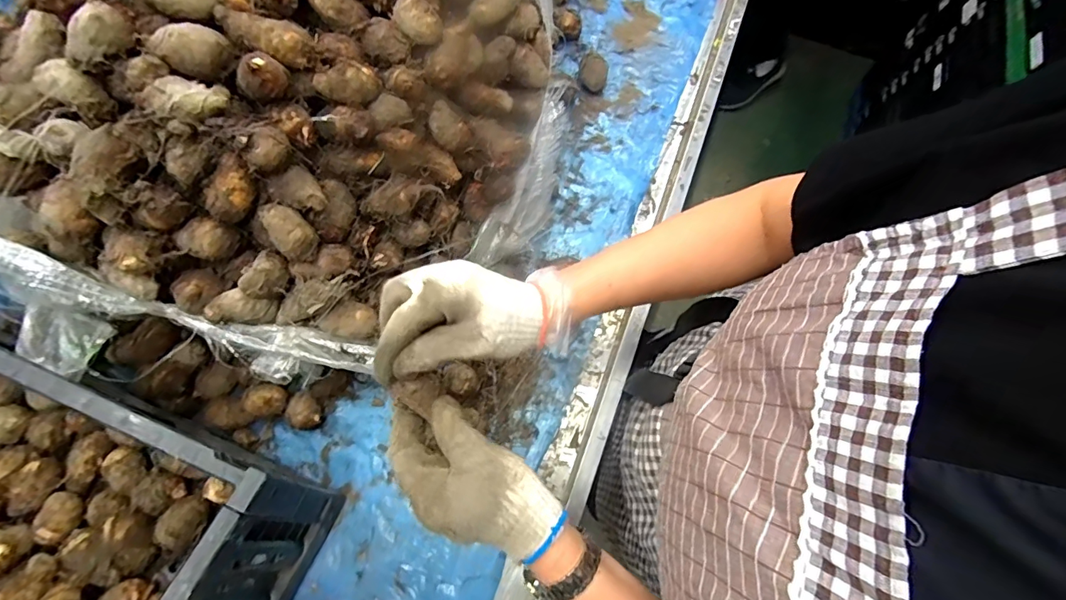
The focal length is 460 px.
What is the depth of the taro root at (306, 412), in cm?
53.8
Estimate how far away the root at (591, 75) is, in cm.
67.4
